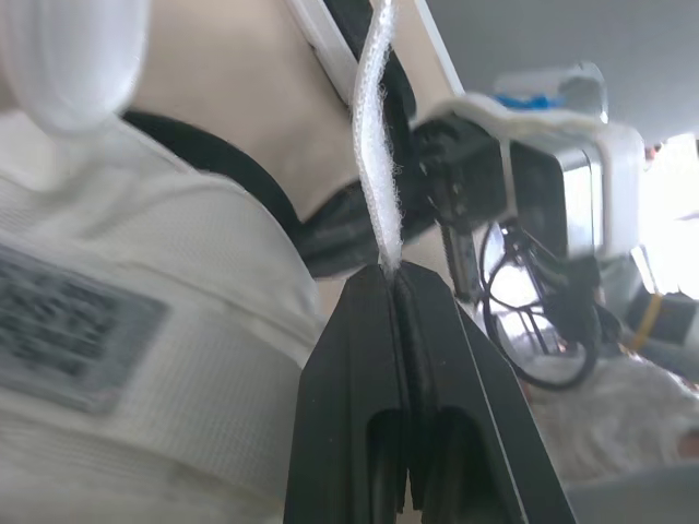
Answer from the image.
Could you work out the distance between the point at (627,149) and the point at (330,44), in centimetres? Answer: approximately 21.5 cm
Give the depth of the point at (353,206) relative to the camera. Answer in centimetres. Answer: approximately 17.6 cm
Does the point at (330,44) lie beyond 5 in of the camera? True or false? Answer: true
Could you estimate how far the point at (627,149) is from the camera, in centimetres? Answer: approximately 13.0 cm
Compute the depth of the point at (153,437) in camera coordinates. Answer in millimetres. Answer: approximately 63 mm
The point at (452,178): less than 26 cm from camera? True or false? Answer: true
